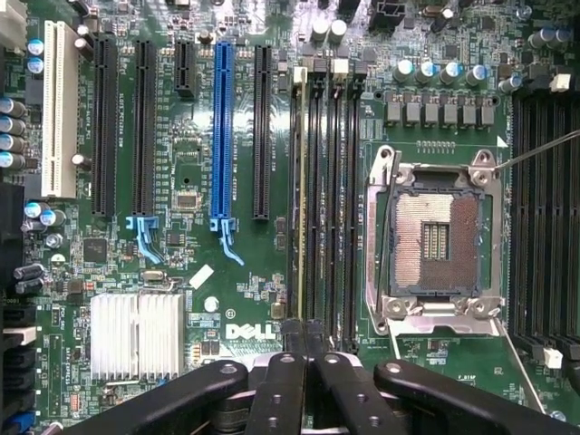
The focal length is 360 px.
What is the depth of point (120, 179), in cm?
18.8
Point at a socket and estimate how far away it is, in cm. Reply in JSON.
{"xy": [435, 237], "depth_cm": 19.6}
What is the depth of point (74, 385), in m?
0.187
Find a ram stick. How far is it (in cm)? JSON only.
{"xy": [298, 200], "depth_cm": 19.0}
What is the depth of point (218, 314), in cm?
19.0
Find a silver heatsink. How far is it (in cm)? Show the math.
Position in the image: (137, 334)
Edge pixels: (91, 336), (178, 336)
Span in the image = 178 - 91 = 87 px
Physical span ~ 4.3 cm
Distance = focal length * physical span / span in the image = 360 * 4.3 / 87 = 17.8 cm
